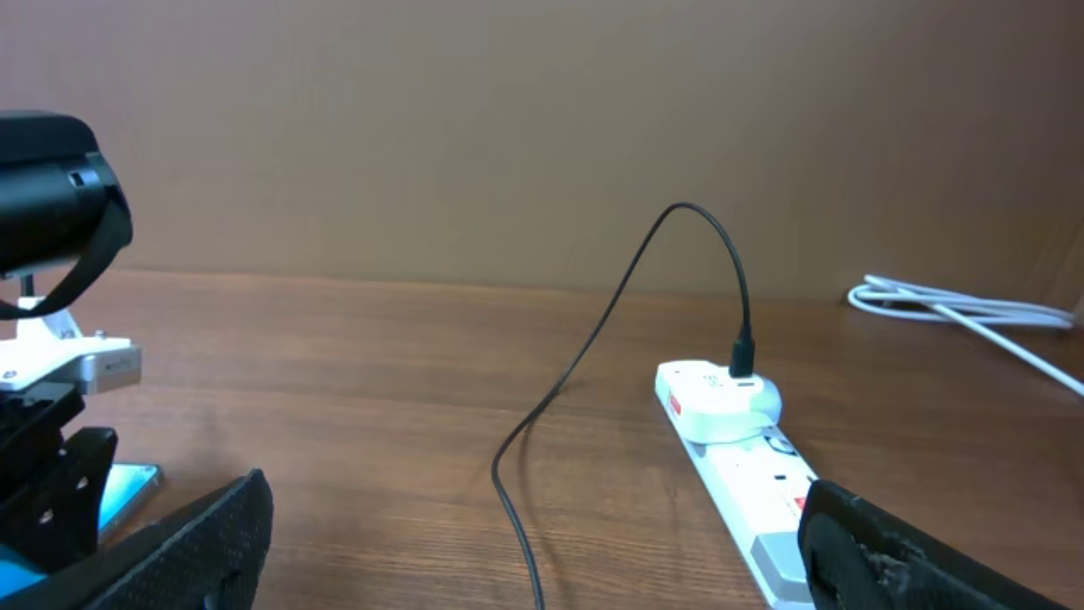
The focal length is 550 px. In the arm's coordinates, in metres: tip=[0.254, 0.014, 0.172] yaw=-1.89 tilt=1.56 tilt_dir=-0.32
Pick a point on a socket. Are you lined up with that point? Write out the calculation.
Socket: pixel (764, 492)
Going straight down, the gripper lands: below the image
Offset right in the image ≈ 0.137 m
Offset up in the image ≈ 0.172 m
Image right, in the arm's axes = (cos(yaw), sin(yaw)) = (cos(-1.89), sin(-1.89)) = (-0.314, -0.949)
Image up, in the arm's axes = (-sin(yaw), cos(yaw)) = (0.949, -0.314)
Move = offset right × image right + offset up × image up = 0.137 × (-0.314, -0.949) + 0.172 × (0.949, -0.314) = (0.120, -0.184) m
New position = tip + move = (0.254, 0.014) + (0.120, -0.184) = (0.374, -0.170) m
Distance to move = √(0.120² + (-0.184)²) = 0.220 m
Lined up (within 0.02 m)? 0.220 ≥ 0.02, so no
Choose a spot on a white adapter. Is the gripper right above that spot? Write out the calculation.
White adapter: pixel (720, 399)
Going straight down, the gripper lands: below the image
Offset right in the image ≈ 0.120 m
Offset up in the image ≈ 0.221 m
Image right, in the arm's axes = (cos(yaw), sin(yaw)) = (cos(-1.89), sin(-1.89)) = (-0.314, -0.949)
Image up, in the arm's axes = (-sin(yaw), cos(yaw)) = (0.949, -0.314)
Move = offset right × image right + offset up × image up = 0.120 × (-0.314, -0.949) + 0.221 × (0.949, -0.314) = (0.172, -0.183) m
New position = tip + move = (0.254, 0.014) + (0.172, -0.183) = (0.426, -0.169) m
Distance to move = √(0.172² + (-0.183)²) = 0.251 m
Lined up (within 0.02 m)? 0.251 ≥ 0.02, so no
